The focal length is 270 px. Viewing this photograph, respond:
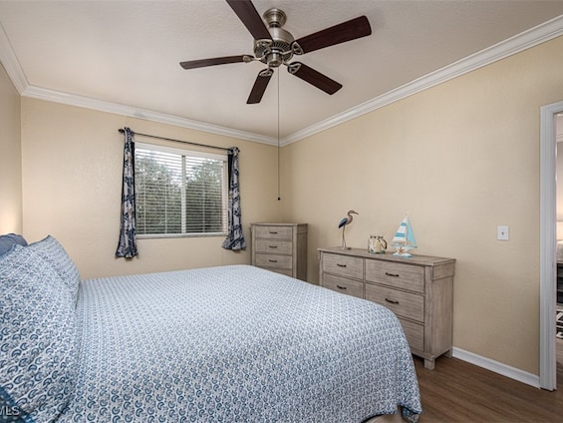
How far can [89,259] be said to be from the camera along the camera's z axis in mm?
3023

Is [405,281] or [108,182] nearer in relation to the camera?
[405,281]

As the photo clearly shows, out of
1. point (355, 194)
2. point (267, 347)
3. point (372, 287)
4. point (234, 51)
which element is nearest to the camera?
point (267, 347)

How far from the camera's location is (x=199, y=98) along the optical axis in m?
3.07

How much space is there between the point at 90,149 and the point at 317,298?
121 inches

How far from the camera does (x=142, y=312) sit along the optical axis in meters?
1.42

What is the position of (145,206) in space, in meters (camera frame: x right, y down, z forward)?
(-1.77, -0.07, 3.45)

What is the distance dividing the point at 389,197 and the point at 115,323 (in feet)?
9.24

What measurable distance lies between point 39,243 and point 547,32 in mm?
3853

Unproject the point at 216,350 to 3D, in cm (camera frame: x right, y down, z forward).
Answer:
(-26, 56, 108)

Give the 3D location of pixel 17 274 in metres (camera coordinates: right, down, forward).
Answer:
(-0.97, 0.23, 0.95)

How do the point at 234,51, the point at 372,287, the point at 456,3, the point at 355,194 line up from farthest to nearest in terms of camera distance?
1. the point at 355,194
2. the point at 372,287
3. the point at 234,51
4. the point at 456,3

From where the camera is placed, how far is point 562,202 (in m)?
4.40

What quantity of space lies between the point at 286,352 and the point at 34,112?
3.48m

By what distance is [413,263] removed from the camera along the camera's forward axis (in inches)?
94.3

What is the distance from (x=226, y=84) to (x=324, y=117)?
152cm

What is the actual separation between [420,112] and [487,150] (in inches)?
29.6

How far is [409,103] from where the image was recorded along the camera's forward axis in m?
2.92

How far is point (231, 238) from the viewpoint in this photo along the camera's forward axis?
404 centimetres

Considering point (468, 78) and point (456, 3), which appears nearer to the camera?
point (456, 3)

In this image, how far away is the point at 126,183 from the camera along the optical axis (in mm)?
3188

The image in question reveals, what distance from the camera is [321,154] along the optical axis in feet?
13.2

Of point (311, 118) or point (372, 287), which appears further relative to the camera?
point (311, 118)
